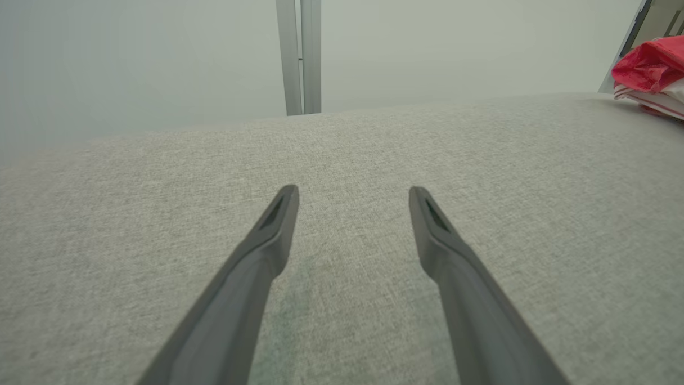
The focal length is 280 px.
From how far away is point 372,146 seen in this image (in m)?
0.21

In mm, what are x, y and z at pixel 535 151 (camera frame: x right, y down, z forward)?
(153, -32, 212)

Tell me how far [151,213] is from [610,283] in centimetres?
22.3

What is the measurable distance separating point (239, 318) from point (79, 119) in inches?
24.31

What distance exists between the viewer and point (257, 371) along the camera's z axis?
0.292 ft

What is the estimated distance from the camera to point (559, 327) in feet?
0.34

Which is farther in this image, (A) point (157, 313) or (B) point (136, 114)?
(B) point (136, 114)

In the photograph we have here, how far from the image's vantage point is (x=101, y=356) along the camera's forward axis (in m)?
0.09

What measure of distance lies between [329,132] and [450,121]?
124mm

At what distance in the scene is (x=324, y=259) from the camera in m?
0.12

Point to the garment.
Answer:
[657,70]

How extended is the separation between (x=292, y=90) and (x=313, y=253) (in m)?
0.50

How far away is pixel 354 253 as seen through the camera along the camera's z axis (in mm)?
126

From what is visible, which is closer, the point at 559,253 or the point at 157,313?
the point at 157,313

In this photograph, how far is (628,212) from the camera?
156 millimetres

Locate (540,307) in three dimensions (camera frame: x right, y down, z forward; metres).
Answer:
(0.079, 0.046, 0.108)

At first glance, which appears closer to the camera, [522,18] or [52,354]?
[52,354]

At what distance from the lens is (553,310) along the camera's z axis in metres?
0.11
